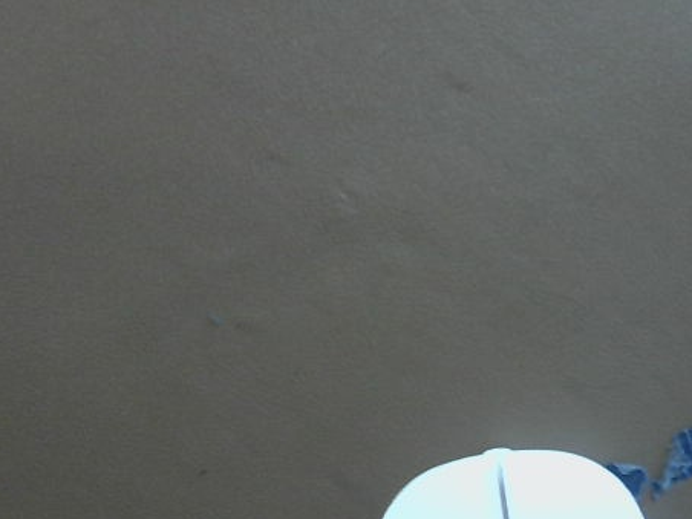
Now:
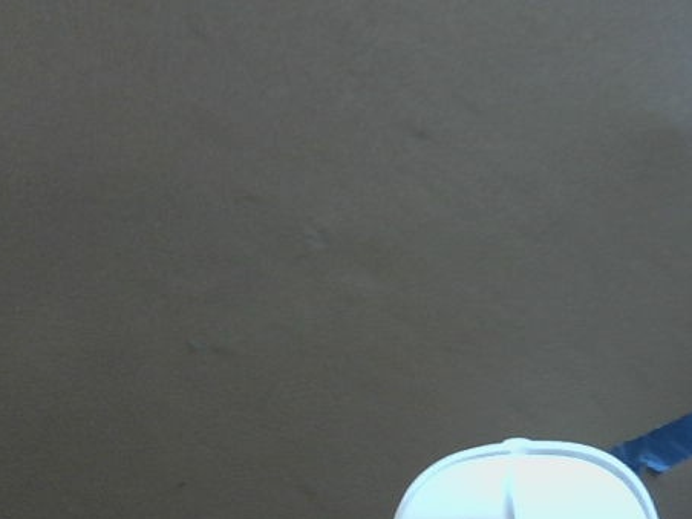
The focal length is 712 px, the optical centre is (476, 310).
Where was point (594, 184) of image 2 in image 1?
[655, 140]
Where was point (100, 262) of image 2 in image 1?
[114, 231]
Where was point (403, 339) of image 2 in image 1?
[443, 313]
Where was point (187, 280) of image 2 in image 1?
[208, 250]
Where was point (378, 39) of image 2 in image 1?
out of view
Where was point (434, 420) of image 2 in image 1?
[477, 403]
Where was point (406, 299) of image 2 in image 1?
[446, 269]
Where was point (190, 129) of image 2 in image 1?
[210, 84]
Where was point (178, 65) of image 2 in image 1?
[197, 14]
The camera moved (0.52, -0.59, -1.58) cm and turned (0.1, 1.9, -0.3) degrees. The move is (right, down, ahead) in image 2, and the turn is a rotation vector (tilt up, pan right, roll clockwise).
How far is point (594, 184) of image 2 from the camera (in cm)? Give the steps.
In image 1: (655, 140)
Lens distortion: small
With the camera's turn undone = (655, 140) rotated by (-0.1, -1.9, 0.3) degrees = (631, 143)
Shift in y = 143 − 184 = -41 px
Pixels from centre = 143 − 310 = -167 px
Depth = (focal length × move down − pixels from centre × move ahead) / shift = (712 × (-0.59) − (-167) × (-1.58)) / (-41) = (-420.08 − 263.86) / (-41) = -683.94 / (-41) = 16.7 cm
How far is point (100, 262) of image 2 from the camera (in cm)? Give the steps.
In image 1: (114, 231)
Lens distortion: small
With the camera's turn undone = (114, 231) rotated by (-0.1, -1.9, 0.3) degrees = (84, 229)
Shift in y = 229 − 262 = -33 px
Pixels from centre = 229 − 310 = -81 px
Depth = (focal length × move down − pixels from centre × move ahead) / shift = (712 × (-0.59) − (-81) × (-1.58)) / (-33) = (-420.08 − 127.98) / (-33) = -548.06 / (-33) = 16.6 cm
